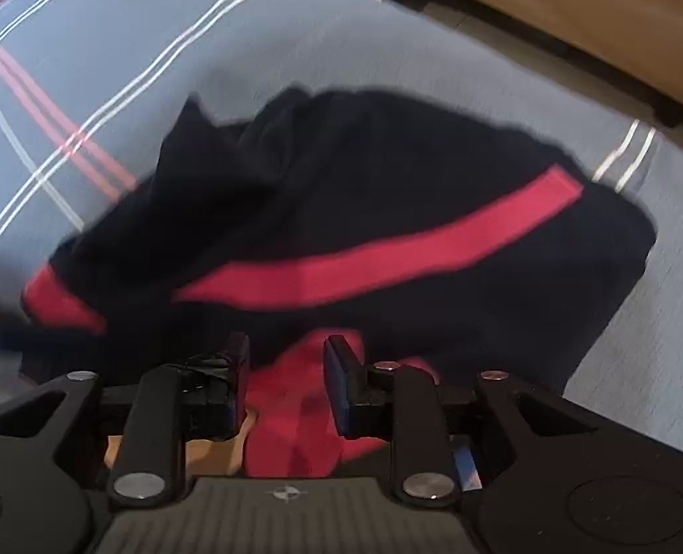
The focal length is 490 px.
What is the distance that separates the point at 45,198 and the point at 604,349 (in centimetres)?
36.4

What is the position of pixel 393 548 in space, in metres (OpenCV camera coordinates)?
(0.006, 0.031, 0.049)

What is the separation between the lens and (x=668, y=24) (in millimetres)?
652

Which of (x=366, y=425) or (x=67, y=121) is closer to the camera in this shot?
(x=366, y=425)

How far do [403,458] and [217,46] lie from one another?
34.8 centimetres

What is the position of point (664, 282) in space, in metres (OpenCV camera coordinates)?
(0.161, 0.007, 0.206)

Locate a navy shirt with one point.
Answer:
(353, 216)

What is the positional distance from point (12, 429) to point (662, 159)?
0.31 meters

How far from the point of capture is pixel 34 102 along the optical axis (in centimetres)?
35.8

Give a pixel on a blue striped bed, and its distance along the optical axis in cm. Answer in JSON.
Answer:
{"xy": [89, 58], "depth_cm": 36.4}

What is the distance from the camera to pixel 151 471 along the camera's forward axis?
5.9 centimetres

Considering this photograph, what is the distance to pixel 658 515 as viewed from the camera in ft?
0.15

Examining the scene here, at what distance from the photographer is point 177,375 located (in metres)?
0.09

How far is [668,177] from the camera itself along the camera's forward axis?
9.15 inches

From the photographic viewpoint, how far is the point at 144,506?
53mm

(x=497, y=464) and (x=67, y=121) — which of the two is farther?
(x=67, y=121)

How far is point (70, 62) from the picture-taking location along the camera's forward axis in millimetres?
369

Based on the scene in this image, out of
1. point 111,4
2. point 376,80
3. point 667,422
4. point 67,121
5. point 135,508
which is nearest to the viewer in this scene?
point 135,508

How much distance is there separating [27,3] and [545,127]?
23.63 inches
